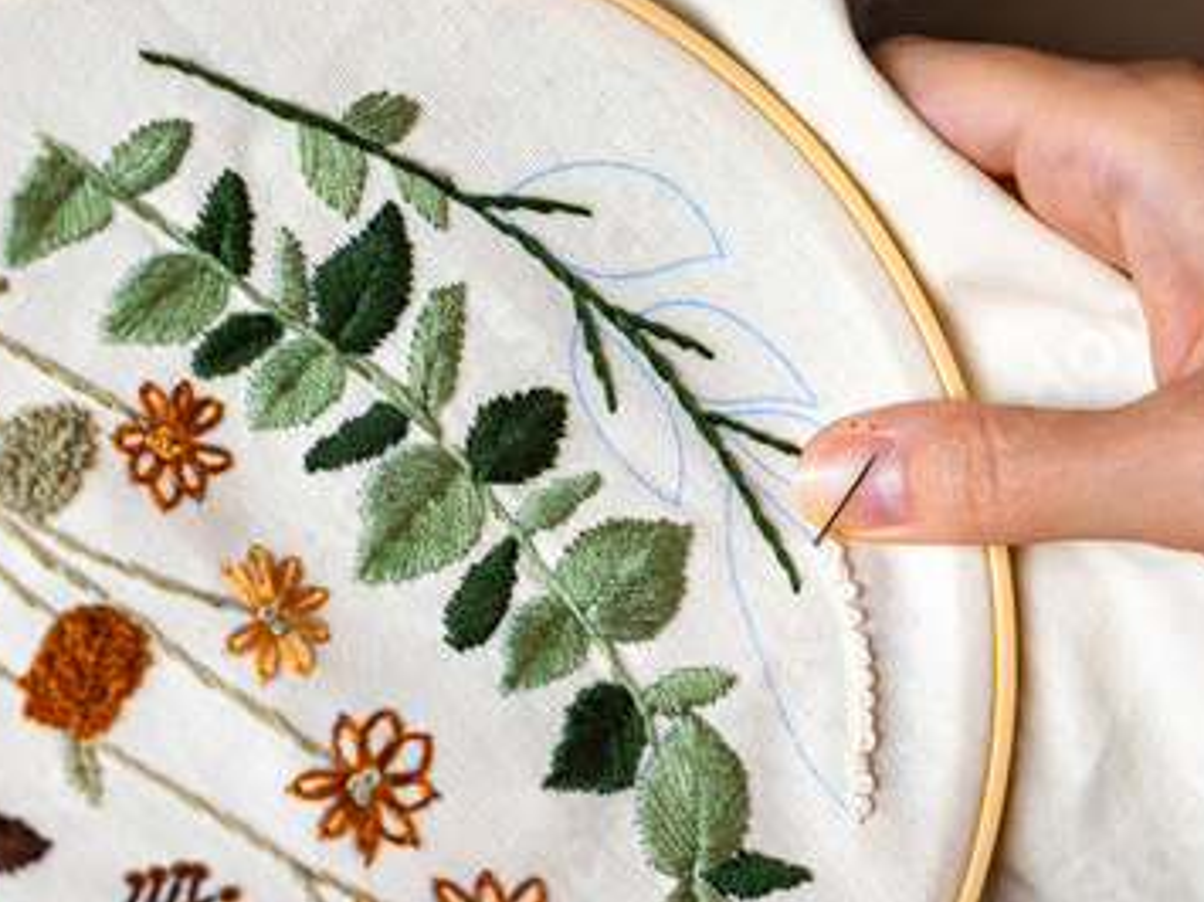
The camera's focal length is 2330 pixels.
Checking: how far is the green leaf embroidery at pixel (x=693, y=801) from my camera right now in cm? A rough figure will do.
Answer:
34 cm
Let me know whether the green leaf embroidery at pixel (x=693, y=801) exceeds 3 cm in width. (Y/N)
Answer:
N
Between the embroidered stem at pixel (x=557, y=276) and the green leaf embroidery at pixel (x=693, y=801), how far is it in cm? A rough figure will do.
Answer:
8 cm
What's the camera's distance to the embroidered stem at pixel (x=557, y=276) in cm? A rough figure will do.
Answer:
34 cm
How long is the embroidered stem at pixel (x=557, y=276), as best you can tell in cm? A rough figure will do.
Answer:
12 cm
